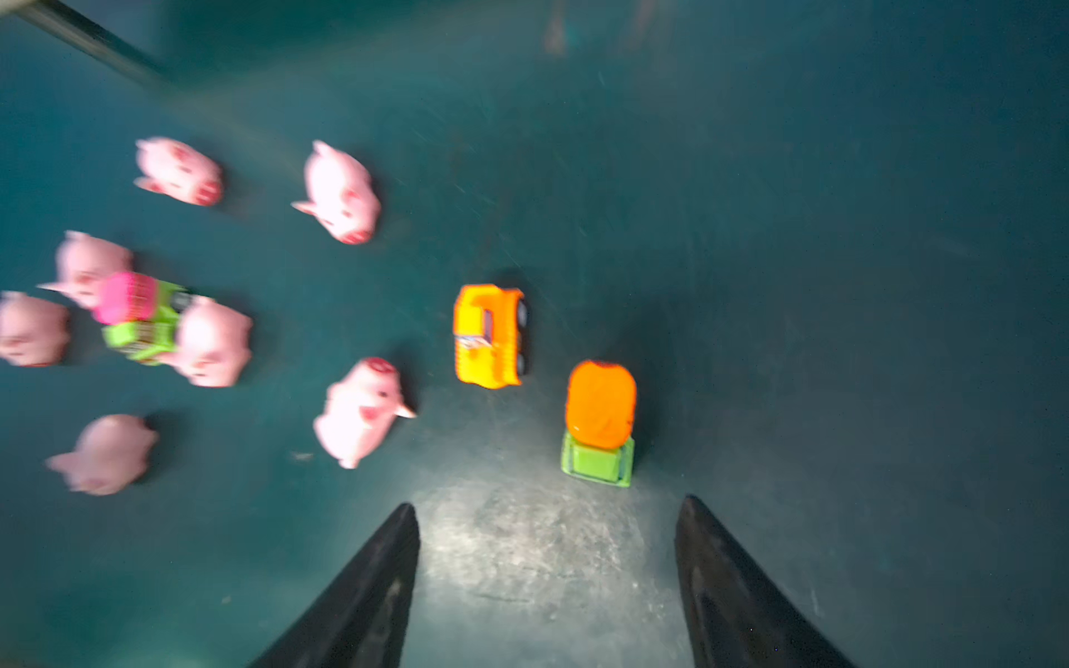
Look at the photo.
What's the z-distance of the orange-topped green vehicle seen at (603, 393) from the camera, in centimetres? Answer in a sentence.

The orange-topped green vehicle seen at (603, 393) sits 14.1 centimetres from the camera.

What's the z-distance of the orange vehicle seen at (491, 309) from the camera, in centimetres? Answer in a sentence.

The orange vehicle seen at (491, 309) sits 16.9 centimetres from the camera.

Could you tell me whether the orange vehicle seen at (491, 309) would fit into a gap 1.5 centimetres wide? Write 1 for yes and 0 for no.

0

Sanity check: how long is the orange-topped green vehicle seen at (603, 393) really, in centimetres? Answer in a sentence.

Measured along its longest side, the orange-topped green vehicle seen at (603, 393) is about 4.4 centimetres.

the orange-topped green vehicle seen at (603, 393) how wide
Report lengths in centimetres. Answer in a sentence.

The span of the orange-topped green vehicle seen at (603, 393) from edge to edge is 2.5 centimetres.

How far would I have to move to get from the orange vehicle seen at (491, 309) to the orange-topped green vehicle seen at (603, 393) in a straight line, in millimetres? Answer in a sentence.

The orange vehicle seen at (491, 309) and the orange-topped green vehicle seen at (603, 393) are 61 millimetres apart.

